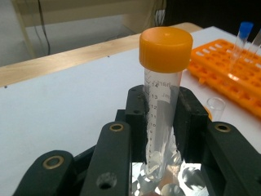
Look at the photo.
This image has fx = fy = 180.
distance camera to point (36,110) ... 0.274 meters
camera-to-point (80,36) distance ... 1.915 meters
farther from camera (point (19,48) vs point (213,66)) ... point (19,48)
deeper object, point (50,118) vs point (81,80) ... point (81,80)
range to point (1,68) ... 0.381 meters
